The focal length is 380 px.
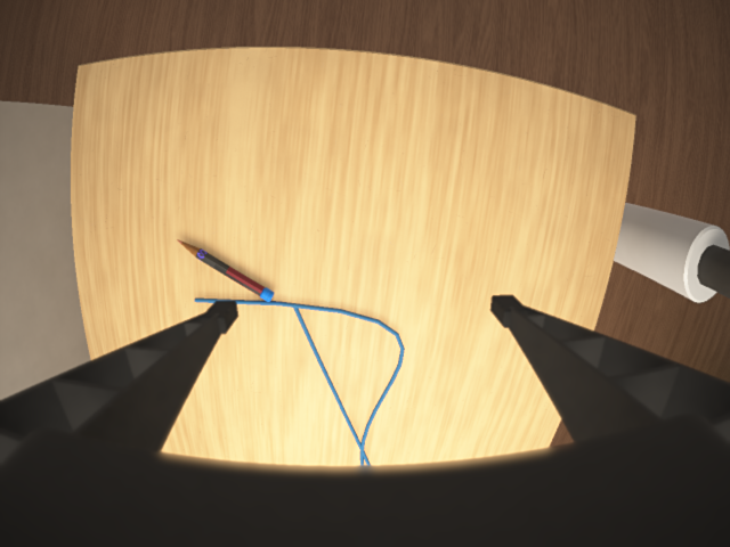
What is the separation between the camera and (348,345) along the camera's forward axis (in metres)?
0.343

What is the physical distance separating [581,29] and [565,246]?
88.1cm

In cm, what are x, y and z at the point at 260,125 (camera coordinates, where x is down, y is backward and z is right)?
(-12.1, -28.6, -8.6)

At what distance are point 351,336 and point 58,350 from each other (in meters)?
0.717

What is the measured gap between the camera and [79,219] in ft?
1.005

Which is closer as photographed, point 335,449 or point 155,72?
point 155,72

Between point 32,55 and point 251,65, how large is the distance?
1.235 meters

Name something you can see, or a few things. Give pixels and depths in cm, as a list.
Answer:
- pencil [229, 271]: 31.2 cm

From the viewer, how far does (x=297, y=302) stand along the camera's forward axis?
33.1 cm

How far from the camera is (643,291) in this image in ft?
3.215

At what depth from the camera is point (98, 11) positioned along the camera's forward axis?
0.731 metres

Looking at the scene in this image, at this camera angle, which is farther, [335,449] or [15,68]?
[15,68]

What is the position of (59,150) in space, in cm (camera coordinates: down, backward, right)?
(-24.9, -56.5, -62.0)

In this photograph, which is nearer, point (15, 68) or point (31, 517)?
point (31, 517)

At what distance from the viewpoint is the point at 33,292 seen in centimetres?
54.0

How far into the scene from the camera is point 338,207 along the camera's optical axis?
307 mm

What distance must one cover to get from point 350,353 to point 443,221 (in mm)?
146

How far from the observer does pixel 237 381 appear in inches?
14.00
